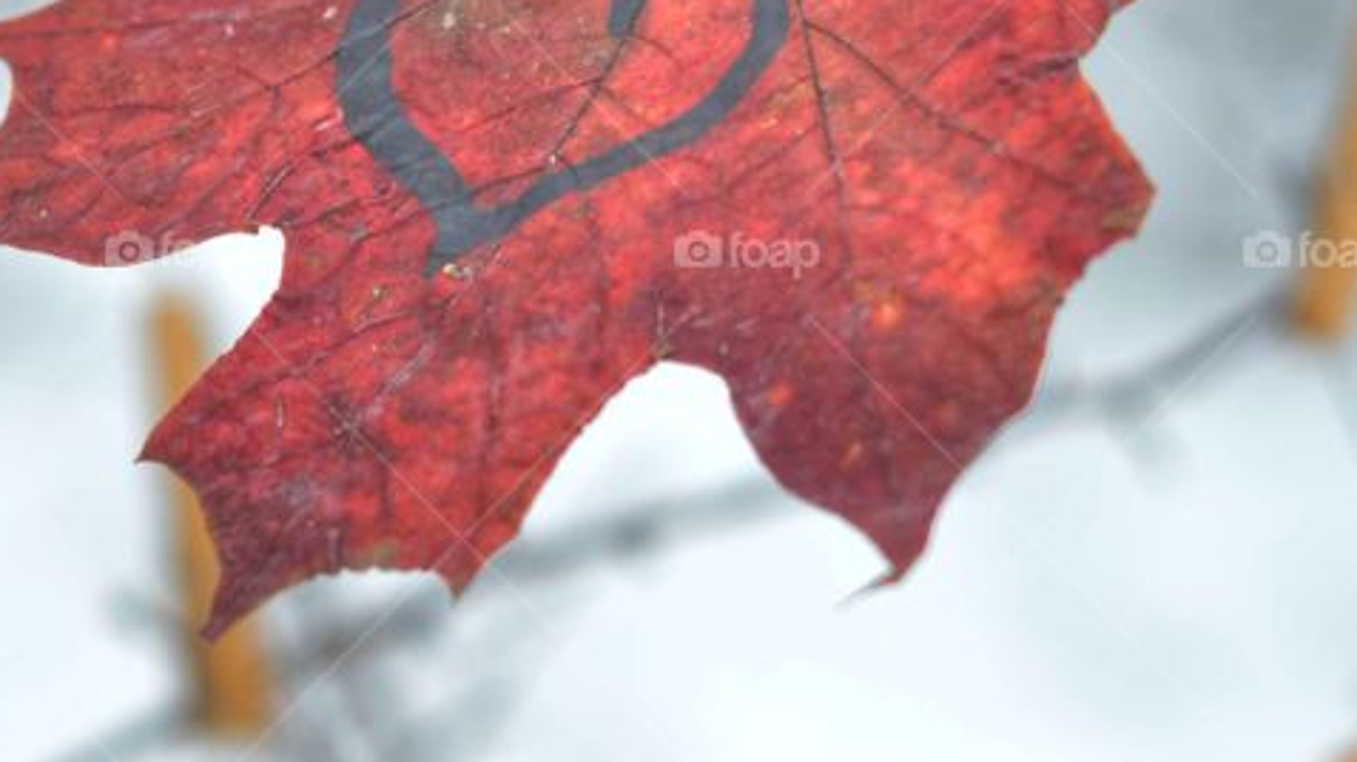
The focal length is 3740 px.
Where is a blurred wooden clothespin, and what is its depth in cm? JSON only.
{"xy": [192, 555], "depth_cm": 50.8}
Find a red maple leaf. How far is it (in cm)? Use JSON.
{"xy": [587, 123], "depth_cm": 32.6}
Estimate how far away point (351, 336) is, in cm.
31.9
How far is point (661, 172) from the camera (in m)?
0.326
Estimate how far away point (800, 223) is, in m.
0.321
